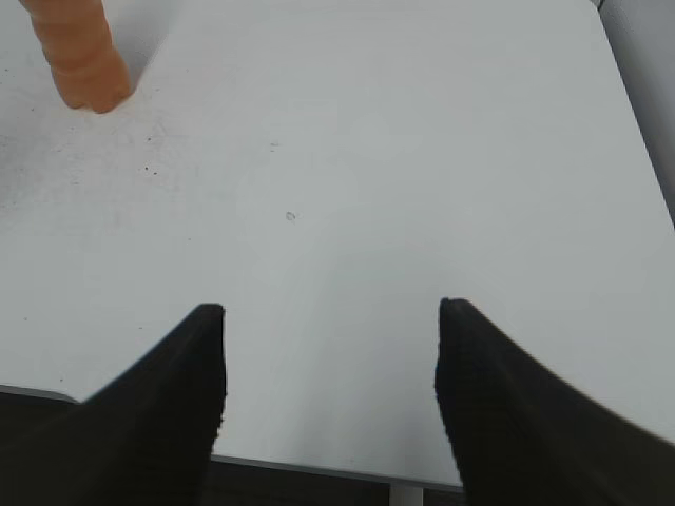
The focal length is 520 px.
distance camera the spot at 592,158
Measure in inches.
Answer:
19.0 in
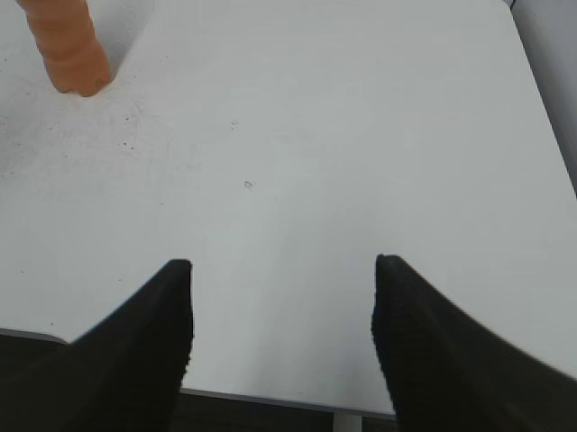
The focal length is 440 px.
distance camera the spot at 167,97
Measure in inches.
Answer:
19.2 in
